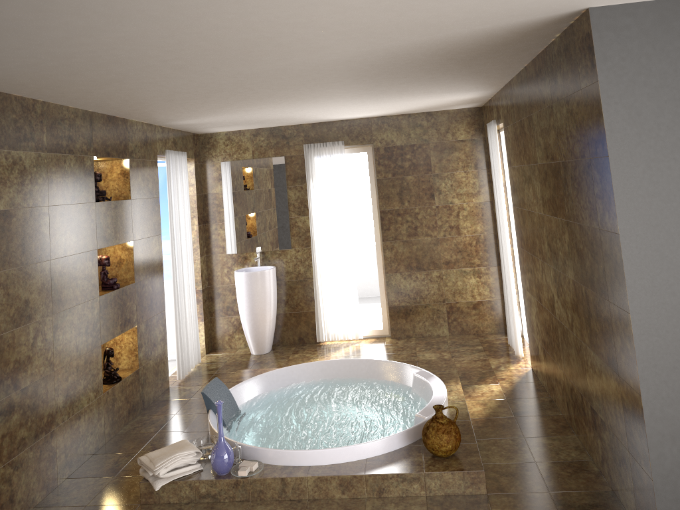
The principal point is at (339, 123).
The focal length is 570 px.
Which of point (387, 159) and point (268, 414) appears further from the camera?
point (387, 159)

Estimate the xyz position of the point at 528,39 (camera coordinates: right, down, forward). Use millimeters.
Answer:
(1089, -483, 3320)

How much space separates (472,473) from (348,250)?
3.41 m

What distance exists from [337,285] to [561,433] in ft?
10.2

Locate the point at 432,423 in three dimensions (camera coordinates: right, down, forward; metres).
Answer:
(0.55, 1.77, 3.39)

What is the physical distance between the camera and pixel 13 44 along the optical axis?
2.53 meters

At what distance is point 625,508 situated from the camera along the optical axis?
2922mm

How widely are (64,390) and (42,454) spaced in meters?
0.39

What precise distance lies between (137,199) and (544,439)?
3710 millimetres

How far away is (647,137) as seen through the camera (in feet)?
8.73

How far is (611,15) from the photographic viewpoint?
8.96 feet

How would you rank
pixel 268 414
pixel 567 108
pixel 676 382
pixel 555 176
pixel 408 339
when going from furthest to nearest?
pixel 408 339 → pixel 268 414 → pixel 555 176 → pixel 567 108 → pixel 676 382

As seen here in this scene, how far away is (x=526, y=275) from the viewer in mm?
4884

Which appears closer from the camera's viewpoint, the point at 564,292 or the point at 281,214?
the point at 564,292

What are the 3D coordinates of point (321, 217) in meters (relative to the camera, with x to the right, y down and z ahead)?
(-0.21, 1.08, 6.56)

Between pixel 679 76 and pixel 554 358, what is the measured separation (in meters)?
2.43

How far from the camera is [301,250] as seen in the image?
660cm

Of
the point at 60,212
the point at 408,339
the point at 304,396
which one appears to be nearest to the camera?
the point at 60,212

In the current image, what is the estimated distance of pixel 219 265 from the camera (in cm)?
669

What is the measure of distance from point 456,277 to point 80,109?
425 centimetres

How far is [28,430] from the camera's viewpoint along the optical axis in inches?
136

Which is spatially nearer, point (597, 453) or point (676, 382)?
point (676, 382)

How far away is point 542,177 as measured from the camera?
3.98 m
